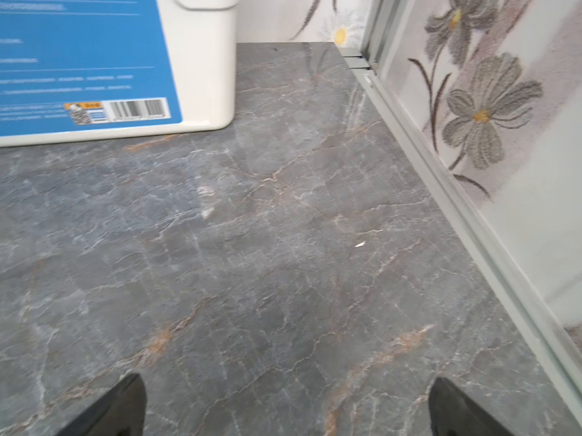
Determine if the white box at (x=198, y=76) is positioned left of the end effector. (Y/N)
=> Y.
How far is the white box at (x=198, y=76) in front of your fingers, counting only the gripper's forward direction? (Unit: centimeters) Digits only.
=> 18.6
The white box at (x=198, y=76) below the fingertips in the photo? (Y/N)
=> N.
